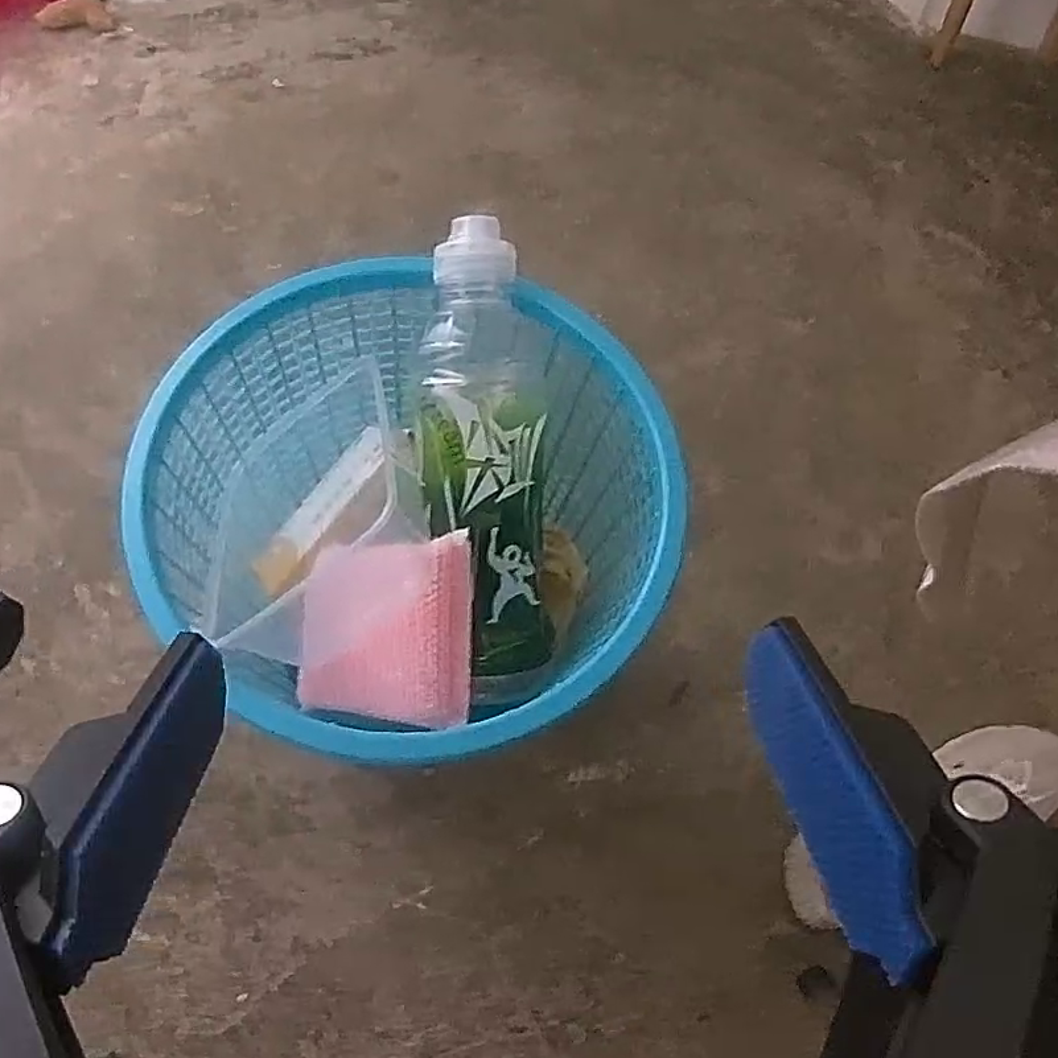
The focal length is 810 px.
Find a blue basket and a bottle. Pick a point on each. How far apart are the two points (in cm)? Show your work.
Blue basket: pixel (617, 480), depth ≈ 40.7 cm
Bottle: pixel (477, 402), depth ≈ 36.7 cm
Offset across the image ≈ 8.0 cm
Depth offset = 40.7 − 36.7 = 4.0 cm
Total distance = √(offset across the image² + depth offset²) = √(8.0² + 4.0²) = 8.9 cm
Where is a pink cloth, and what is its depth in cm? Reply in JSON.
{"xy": [390, 610], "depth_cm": 33.8}
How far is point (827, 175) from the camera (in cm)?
83.5
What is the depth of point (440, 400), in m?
0.369
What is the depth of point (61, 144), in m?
0.795
